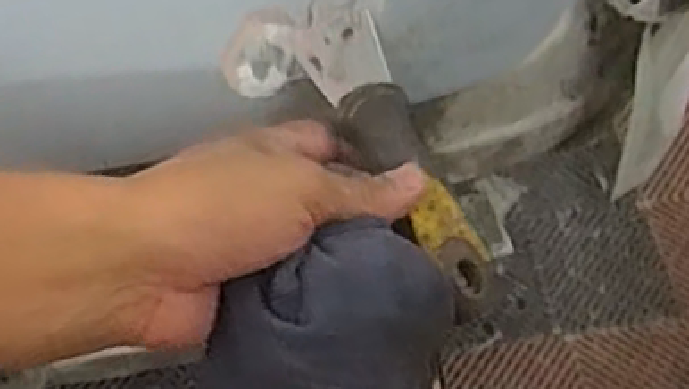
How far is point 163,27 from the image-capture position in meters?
0.435

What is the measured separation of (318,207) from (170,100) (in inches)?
4.33

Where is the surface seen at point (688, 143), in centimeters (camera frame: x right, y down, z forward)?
(56.6, -8.4, 164.6)

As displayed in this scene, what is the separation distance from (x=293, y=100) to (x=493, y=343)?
1095 mm

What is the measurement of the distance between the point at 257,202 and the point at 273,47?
4.52 inches

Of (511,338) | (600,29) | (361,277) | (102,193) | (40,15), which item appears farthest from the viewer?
(511,338)

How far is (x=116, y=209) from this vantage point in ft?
1.122

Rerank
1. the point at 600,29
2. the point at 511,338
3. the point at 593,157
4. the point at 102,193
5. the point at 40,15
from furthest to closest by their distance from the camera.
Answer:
the point at 593,157 > the point at 511,338 > the point at 600,29 > the point at 40,15 > the point at 102,193

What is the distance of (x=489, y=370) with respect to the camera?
4.846 feet

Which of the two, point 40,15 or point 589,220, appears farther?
point 589,220

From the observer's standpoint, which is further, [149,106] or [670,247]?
[670,247]

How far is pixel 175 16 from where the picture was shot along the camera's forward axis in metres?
0.435

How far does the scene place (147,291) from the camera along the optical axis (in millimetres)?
349

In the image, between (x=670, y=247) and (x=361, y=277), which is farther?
(x=670, y=247)

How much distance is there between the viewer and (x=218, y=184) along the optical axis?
35.8cm

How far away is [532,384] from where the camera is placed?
1.467m

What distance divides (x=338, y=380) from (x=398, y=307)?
36mm

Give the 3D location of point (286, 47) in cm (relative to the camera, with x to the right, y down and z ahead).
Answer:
(-2.7, -6.8, 45.4)

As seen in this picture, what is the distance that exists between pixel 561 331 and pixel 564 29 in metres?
0.753

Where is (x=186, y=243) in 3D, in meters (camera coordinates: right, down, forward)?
(-0.056, 0.017, 0.351)

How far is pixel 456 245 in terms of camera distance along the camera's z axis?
42.6 cm

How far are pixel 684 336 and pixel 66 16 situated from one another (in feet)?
4.198

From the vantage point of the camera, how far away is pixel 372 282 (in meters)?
0.377
